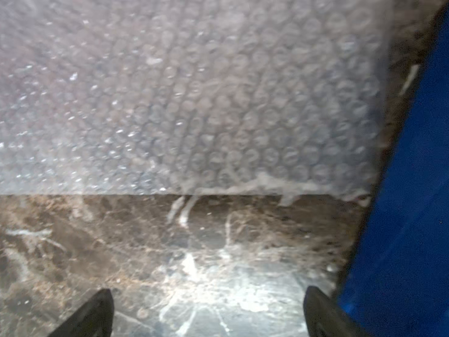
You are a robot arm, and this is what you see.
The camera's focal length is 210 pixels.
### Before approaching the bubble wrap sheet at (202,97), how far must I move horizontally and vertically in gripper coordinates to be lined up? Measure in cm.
left: 0.5 centimeters, then up: 7.6 centimeters

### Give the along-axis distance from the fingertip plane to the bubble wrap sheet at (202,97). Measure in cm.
6.5 centimeters

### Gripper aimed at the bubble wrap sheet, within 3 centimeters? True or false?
false

